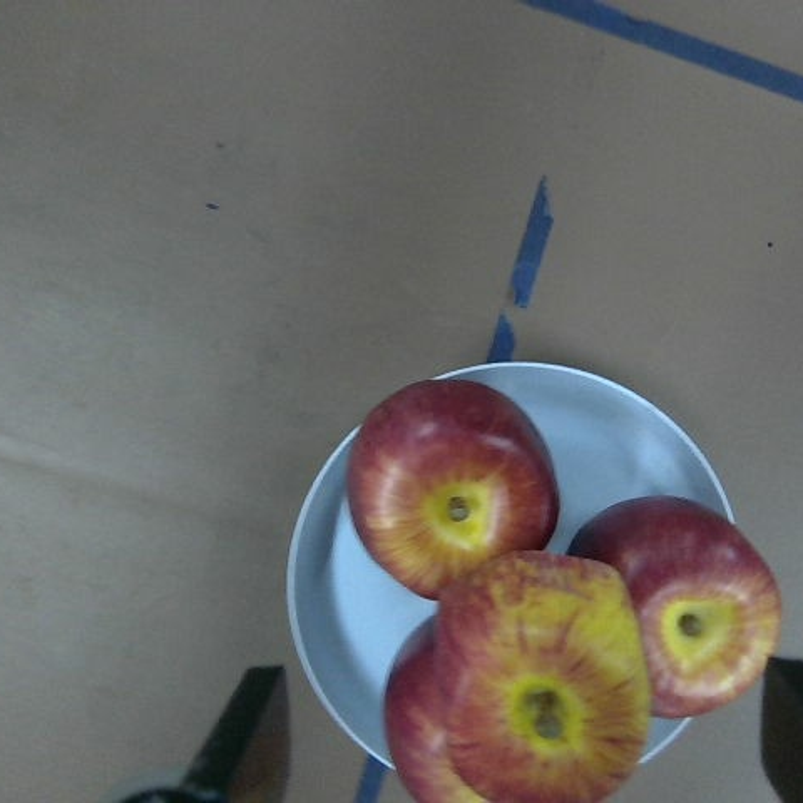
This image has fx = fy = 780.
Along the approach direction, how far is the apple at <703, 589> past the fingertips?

It's 10.2 cm.

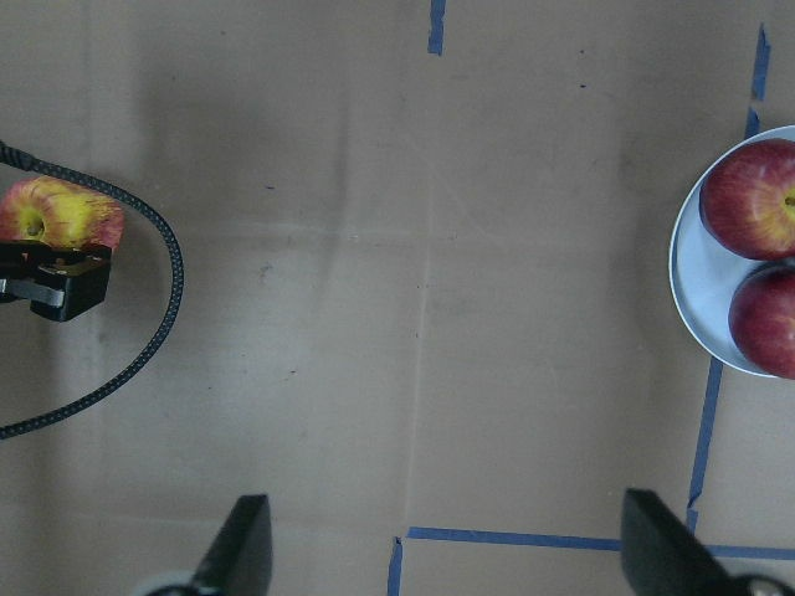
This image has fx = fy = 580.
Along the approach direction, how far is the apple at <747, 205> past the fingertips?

It's 21.0 cm.

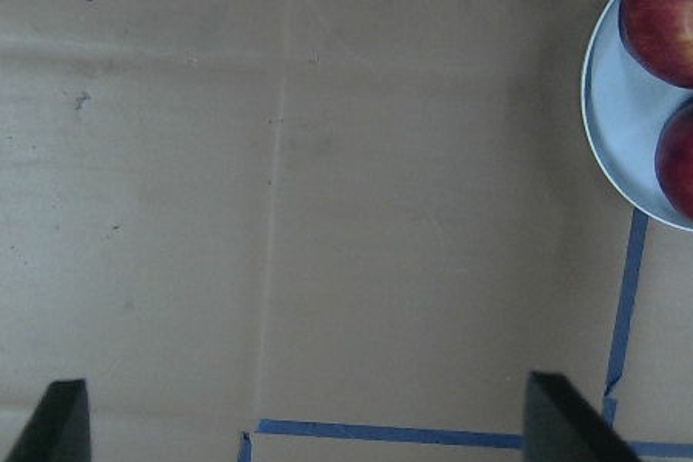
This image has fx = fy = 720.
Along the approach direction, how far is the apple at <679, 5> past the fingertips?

It's 21.1 cm.

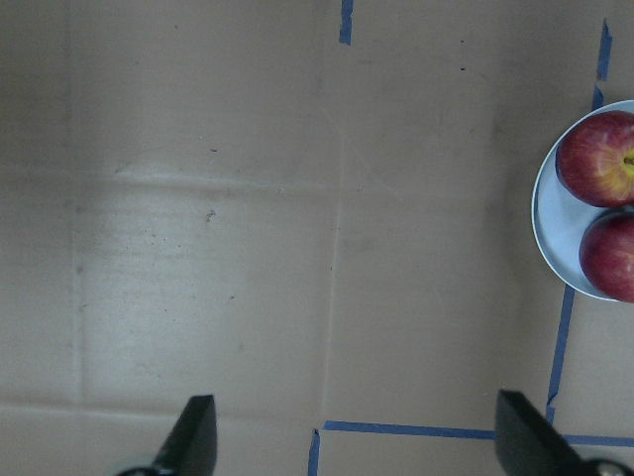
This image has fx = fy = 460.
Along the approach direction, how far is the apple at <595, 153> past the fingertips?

It's 21.0 cm.

